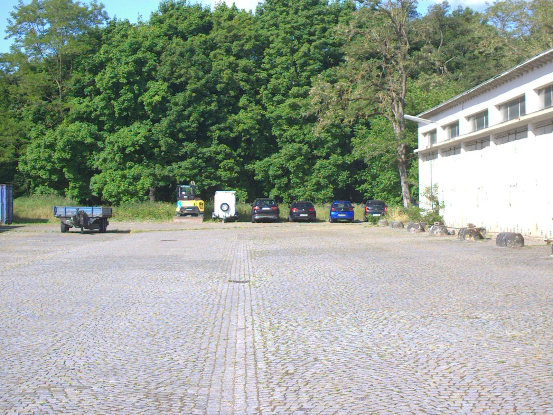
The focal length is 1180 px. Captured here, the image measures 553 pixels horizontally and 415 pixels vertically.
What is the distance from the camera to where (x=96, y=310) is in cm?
1738

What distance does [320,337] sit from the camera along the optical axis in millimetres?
13398

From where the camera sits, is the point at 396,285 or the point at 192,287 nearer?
the point at 396,285

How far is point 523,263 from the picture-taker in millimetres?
26253

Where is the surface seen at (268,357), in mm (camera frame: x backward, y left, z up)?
(-11915, 82, -1499)

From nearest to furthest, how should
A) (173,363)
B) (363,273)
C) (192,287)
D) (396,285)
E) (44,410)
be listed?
(44,410), (173,363), (396,285), (192,287), (363,273)

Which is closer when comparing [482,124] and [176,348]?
[176,348]

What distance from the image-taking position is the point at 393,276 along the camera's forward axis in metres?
23.2

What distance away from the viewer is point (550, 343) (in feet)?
39.2

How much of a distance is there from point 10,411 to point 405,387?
3158 millimetres

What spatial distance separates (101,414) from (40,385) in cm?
168

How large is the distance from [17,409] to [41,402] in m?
0.45

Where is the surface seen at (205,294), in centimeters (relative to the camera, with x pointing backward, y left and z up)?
(-2089, 125, -153)

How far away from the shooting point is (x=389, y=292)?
19.6 meters

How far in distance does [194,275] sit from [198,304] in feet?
25.3

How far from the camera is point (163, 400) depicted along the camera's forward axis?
363 inches

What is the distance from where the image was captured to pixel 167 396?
9.58 m

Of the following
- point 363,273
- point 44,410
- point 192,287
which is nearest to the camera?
point 44,410

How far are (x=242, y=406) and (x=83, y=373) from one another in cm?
227

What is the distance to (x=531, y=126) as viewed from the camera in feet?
132

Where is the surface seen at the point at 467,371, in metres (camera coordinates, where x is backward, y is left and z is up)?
(-10.39, -1.67, -1.43)

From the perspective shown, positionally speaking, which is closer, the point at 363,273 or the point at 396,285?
the point at 396,285

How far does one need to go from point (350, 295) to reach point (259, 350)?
7149 millimetres
